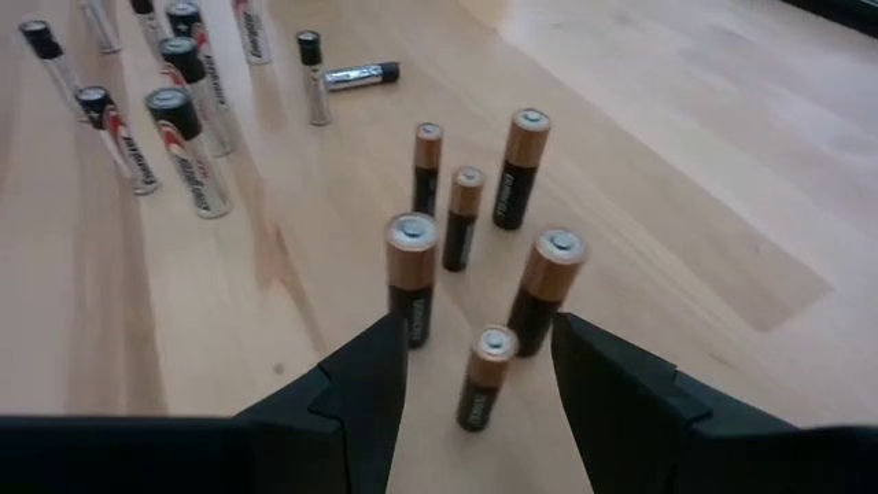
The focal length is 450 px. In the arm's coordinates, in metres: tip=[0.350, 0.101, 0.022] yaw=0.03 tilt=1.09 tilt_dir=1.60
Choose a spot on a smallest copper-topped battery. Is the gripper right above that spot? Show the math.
Smallest copper-topped battery: pixel (483, 378)
Where the gripper would land: (484, 326)
Gap right in the image ≈ 0.000 m
Gap up in the image ≈ -0.011 m
Image right, in the arm's axes = (cos(yaw), sin(yaw)) = (cos(0.03), sin(0.03)) = (1.000, 0.030)
Image up, in the arm's axes = (-sin(yaw), cos(yaw)) = (-0.030, 1.000)
Move = gap right * image right + gap up * image up = 0.000 * (1.000, 0.030) + (-0.011) * (-0.030, 1.000) = (0.000, -0.011) m
New position = tip + move = (0.350, 0.101) + (0.000, -0.011) = (0.350, 0.090) m
Length of the move = sqrt(0.000^2 + (-0.011)^2) = 0.011 m
Lined up (within 0.02 m)? 0.011 < 0.02, so yes
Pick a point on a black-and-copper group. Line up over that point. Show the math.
Black-and-copper group: pixel (467, 218)
Where the gripper would land: (484, 326)
Gap right in the image ≈ -0.003 m
Gap up in the image ≈ 0.047 m
Image right, in the arm's axes = (cos(yaw), sin(yaw)) = (cos(0.03), sin(0.03)) = (1.000, 0.030)
Image up, in the arm's axes = (-sin(yaw), cos(yaw)) = (-0.030, 1.000)
Move = gap right * image right + gap up * image up = -0.003 * (1.000, 0.030) + 0.047 * (-0.030, 1.000) = (-0.004, 0.047) m
New position = tip + move = (0.350, 0.101) + (-0.004, 0.047) = (0.346, 0.148) m
Length of the move = sqrt((-0.004)^2 + 0.047^2) = 0.047 m
Lined up already (within 0.02 m)? 0.047 >= 0.02, so no
